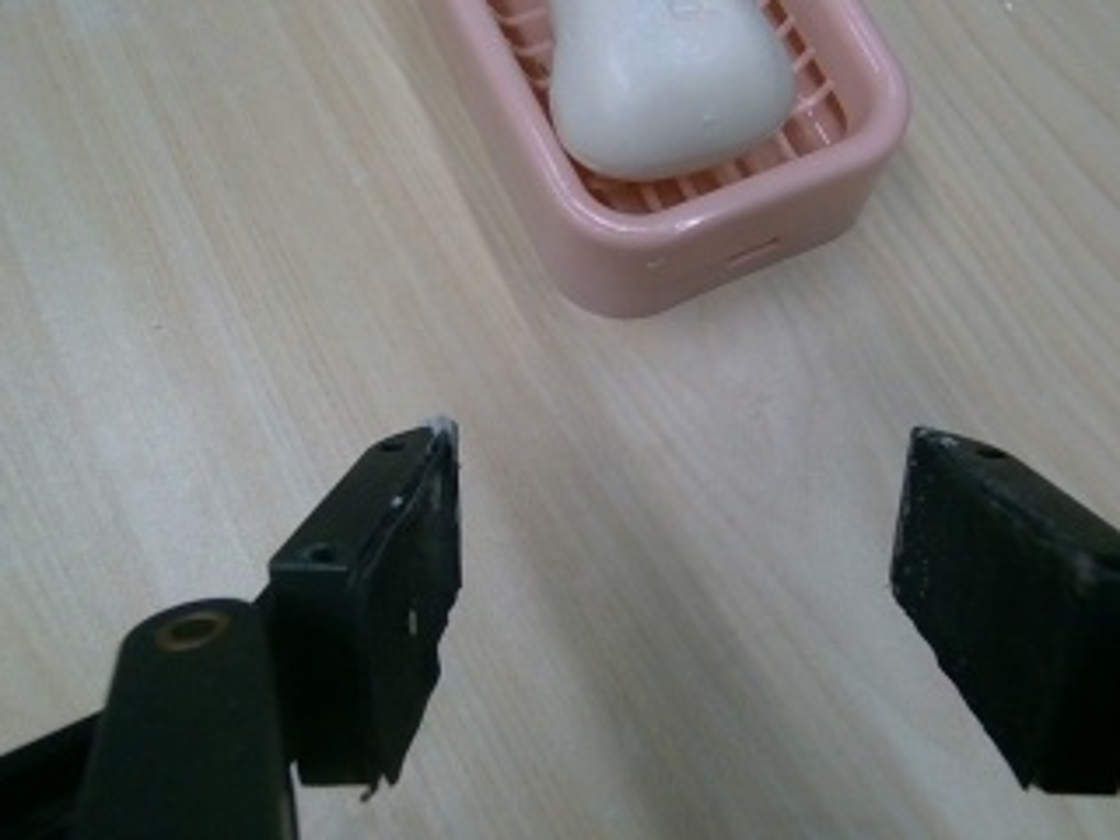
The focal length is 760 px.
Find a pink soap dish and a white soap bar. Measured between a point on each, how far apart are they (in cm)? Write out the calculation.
Pink soap dish: at (645, 243), depth ≈ 15.5 cm
White soap bar: at (670, 82), depth ≈ 15.0 cm
Gap across the image ≈ 3.1 cm
Depth gap = 15.5 − 15.0 = 0.5 cm
Total distance = √(gap across the image² + depth gap²) = √(3.1² + 0.5²) = 3.1 cm
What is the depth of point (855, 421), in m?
0.180
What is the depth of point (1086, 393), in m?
0.185
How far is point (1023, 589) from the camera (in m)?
0.074
